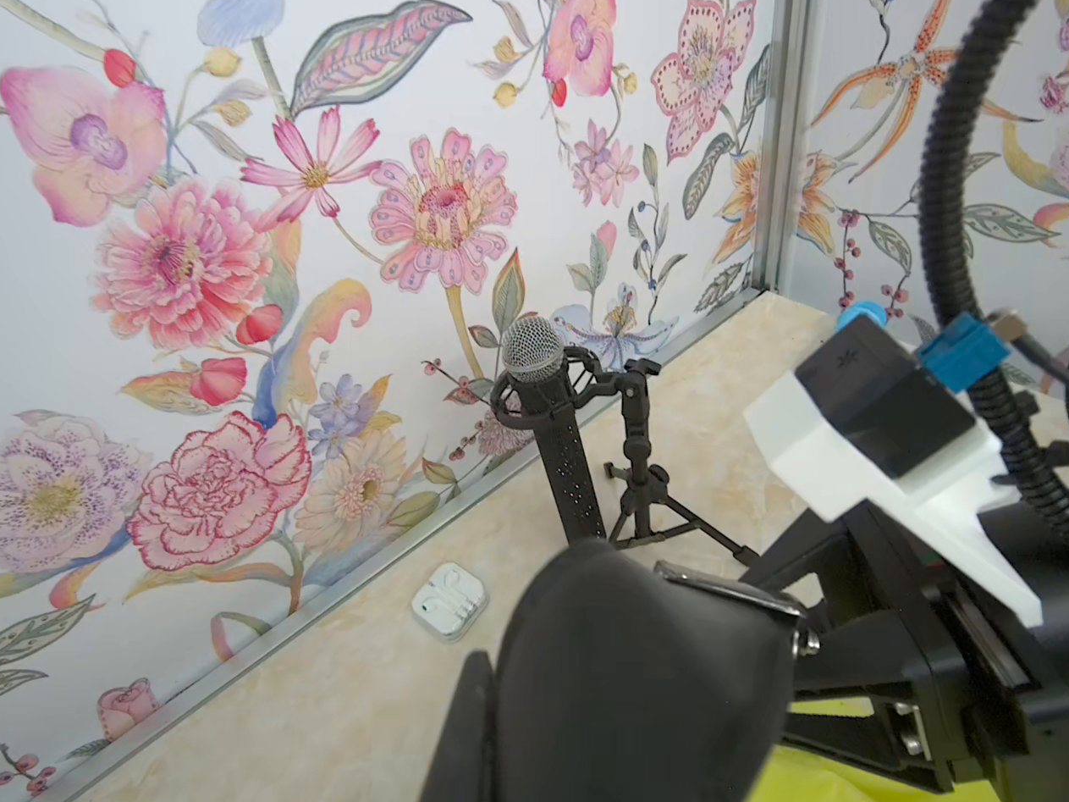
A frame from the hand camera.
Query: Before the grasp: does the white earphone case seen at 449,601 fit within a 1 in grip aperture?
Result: no
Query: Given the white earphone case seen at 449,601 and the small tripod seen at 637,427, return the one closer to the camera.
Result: the small tripod
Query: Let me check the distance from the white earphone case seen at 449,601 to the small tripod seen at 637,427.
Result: 9.4 in
